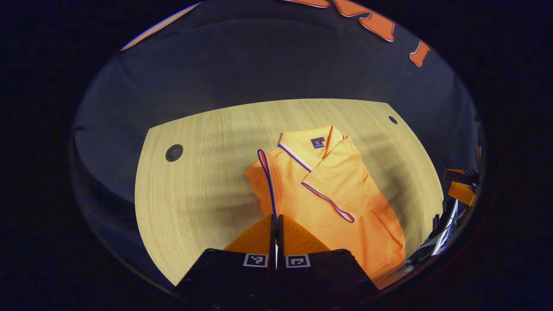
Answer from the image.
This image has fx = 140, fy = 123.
From the viewpoint of this shot, is the orange polo shirt at (346, 203) under 40 cm away?
[A] No
[B] Yes

B

Measure the orange polo shirt at (346, 203) to the wooden table at (202, 190), straight line.
[A] 45.2 cm
[B] 69.7 cm
[C] 29.4 cm

C

How far from the camera would you say the wooden table at (202, 190) is?
[A] 6.7 cm
[B] 24.5 cm
[C] 12.8 cm
[D] 3.5 cm

B

Is it the spot at (192, 141) or the spot at (278, 54) that's farther from the camera?
[A] the spot at (192, 141)
[B] the spot at (278, 54)

A

